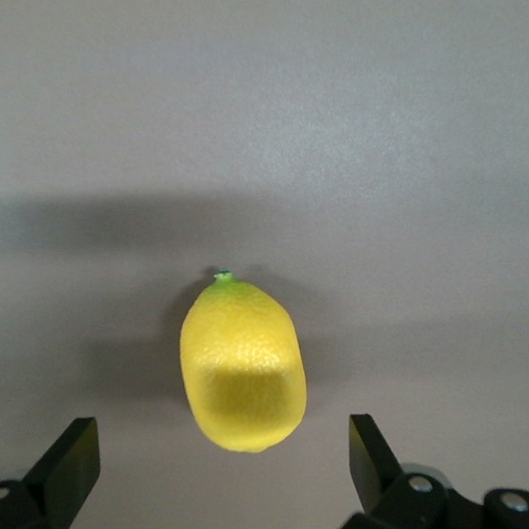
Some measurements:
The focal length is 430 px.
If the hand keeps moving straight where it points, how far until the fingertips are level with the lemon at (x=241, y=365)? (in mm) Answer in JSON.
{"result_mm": 28}

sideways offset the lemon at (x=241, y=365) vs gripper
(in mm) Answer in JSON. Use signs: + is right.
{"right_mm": 6}

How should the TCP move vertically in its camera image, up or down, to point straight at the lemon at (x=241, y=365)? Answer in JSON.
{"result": "up"}

